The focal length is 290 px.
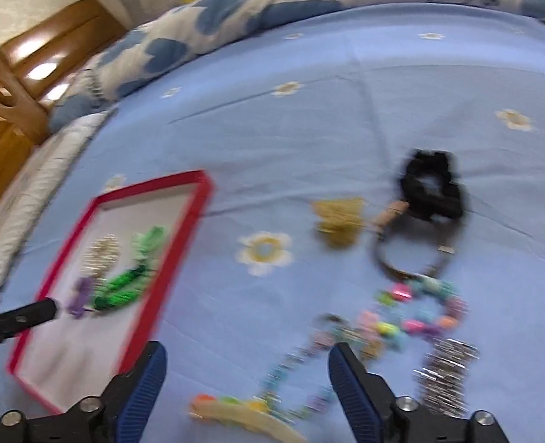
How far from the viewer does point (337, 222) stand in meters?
0.216

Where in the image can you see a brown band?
(410, 252)

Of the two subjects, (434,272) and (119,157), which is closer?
(434,272)

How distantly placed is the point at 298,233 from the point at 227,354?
113 mm

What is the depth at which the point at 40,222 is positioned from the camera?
0.506 meters

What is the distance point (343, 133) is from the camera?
312 millimetres

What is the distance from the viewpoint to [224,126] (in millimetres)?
416

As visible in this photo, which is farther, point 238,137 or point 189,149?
point 189,149

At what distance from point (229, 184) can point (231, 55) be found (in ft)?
1.719

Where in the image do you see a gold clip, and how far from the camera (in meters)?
[337,224], 0.215 meters

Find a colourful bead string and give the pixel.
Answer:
[396,324]

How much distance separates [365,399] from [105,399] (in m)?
0.079

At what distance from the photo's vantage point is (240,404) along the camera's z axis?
157mm

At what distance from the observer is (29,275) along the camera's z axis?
0.385 m

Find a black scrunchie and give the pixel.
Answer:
[432,186]

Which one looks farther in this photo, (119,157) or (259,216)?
(119,157)

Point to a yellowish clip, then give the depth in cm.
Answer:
[253,417], 14.6 cm

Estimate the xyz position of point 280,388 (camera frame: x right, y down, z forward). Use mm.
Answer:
(7, 104, 163)

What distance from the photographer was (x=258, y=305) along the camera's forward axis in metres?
0.211

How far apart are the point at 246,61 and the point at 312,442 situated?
0.676m

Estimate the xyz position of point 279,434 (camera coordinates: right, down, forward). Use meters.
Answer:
(0.007, 0.121, 0.136)

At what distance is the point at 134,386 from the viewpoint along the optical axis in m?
0.073
